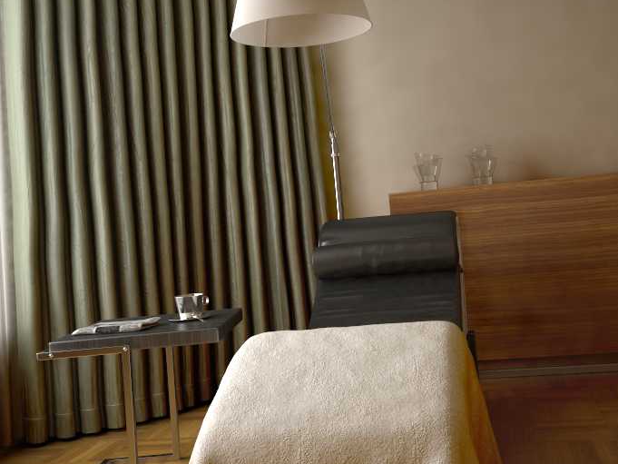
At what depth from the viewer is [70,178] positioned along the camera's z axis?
345cm

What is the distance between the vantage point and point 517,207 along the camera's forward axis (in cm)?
373

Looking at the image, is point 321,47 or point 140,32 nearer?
point 321,47

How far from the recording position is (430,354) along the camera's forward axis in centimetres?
202

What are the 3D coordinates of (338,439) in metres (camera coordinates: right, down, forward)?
(0.07, 0.45, 1.81)

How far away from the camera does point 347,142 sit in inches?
171

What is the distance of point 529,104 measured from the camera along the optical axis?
162 inches

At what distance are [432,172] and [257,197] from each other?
88 centimetres

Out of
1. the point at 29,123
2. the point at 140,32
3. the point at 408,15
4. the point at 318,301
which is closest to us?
the point at 318,301

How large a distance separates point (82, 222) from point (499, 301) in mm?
1910

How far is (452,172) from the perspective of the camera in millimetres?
4222

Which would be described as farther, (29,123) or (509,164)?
(509,164)

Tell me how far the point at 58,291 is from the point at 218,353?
2.77ft

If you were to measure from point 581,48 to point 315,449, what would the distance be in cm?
300

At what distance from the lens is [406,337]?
6.95 feet

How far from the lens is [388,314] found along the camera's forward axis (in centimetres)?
299

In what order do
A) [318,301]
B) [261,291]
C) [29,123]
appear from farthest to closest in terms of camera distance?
[261,291] → [29,123] → [318,301]

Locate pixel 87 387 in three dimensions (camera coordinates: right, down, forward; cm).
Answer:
(-91, 63, 346)

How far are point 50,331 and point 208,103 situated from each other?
1.24 m

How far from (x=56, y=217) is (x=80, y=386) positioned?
0.71m

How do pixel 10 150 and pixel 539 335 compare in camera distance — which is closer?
pixel 10 150

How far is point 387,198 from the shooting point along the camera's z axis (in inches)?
169

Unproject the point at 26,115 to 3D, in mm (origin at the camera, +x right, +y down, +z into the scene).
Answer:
(-1170, -484, 3353)
